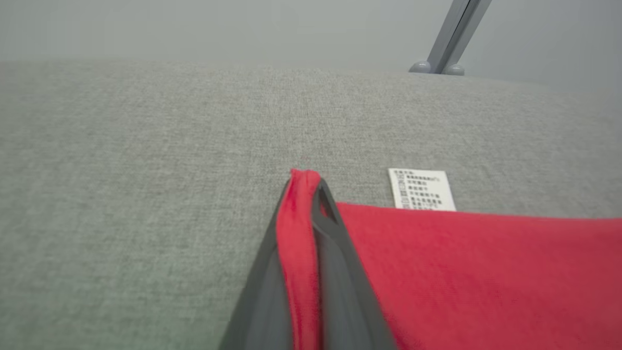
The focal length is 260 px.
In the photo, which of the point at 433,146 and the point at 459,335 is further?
the point at 433,146

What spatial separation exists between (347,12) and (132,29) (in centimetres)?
38.6

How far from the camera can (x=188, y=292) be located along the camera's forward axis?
8.1cm

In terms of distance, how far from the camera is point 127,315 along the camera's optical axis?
0.249 feet

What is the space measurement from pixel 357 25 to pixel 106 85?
0.397 metres

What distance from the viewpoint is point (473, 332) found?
0.250 feet

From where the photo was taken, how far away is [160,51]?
472 mm

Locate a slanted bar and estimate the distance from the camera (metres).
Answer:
(457, 29), 0.430 metres

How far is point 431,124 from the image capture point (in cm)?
14.9

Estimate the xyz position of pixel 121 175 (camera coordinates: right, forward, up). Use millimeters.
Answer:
(-81, 108, 0)

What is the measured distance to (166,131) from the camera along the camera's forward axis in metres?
0.127

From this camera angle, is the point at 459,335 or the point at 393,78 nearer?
the point at 459,335

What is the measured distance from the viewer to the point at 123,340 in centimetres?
7.2

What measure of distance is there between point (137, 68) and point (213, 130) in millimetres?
90

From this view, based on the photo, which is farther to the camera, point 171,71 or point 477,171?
point 171,71

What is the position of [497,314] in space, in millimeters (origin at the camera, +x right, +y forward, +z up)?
(59, 79, -44)

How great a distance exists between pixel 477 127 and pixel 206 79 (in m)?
0.172

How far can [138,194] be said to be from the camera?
10.2cm
